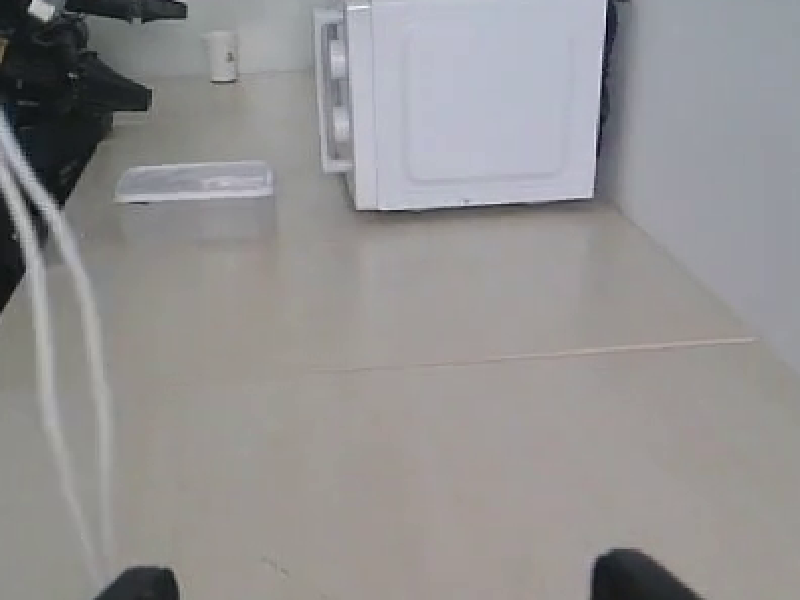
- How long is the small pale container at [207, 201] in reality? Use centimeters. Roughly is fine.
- 18 cm
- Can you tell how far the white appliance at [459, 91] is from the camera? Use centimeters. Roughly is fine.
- 120 cm
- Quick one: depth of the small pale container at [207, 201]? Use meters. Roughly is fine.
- 1.17 m
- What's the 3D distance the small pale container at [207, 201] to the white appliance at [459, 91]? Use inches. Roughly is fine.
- 13 in
